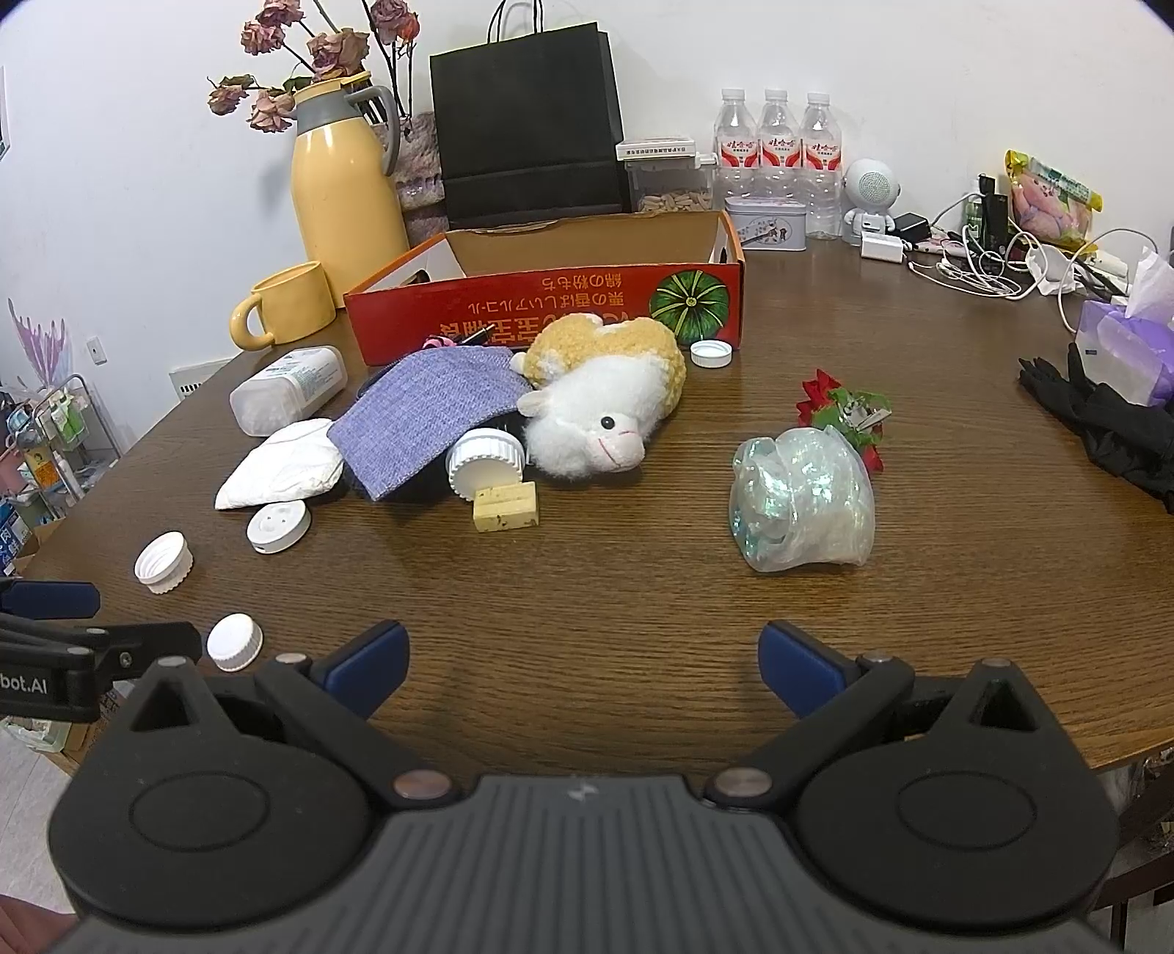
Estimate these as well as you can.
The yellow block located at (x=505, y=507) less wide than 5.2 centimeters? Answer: yes
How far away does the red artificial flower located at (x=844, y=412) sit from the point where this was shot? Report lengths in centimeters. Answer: 25.1 centimeters
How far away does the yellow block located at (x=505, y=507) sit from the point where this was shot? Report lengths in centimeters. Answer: 26.2 centimeters
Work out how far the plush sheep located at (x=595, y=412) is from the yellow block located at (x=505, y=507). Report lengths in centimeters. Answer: 6.3 centimeters
